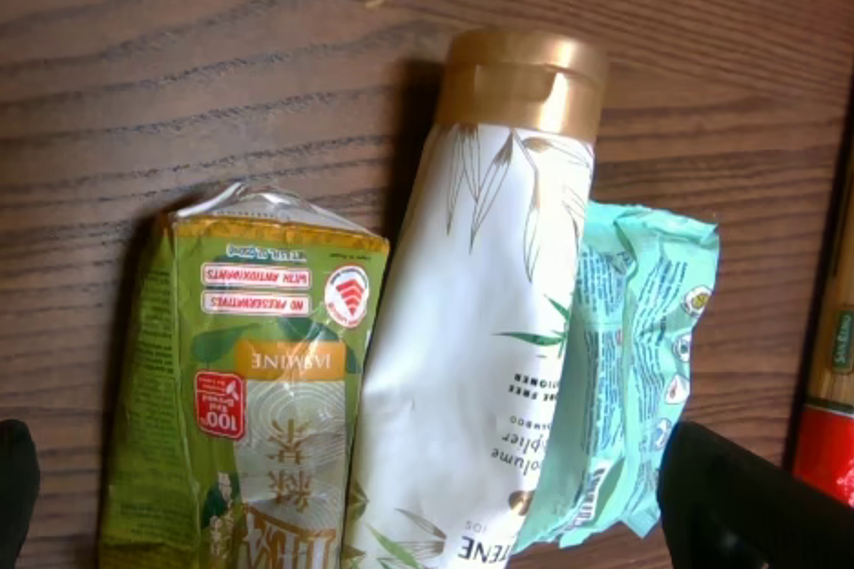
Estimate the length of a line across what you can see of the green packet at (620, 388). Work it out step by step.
True size: about 11.7 cm
Endpoints: (589, 535), (658, 210)
Size in pixels = sqrt((658 - 589)^2 + (535 - 210)^2) = 332 px
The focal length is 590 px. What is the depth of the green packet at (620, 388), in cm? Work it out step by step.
Distance from the camera = focal length * true size / size in pixels = 590 * 11.7 / 332 = 20.8 cm
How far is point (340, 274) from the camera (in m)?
0.138
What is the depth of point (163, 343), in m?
0.136
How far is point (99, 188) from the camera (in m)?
0.159
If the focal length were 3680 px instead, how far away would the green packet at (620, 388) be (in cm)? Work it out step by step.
Distance from the camera = focal length * true size / size in pixels = 3680 * 11.7 / 332 = 129.7 cm
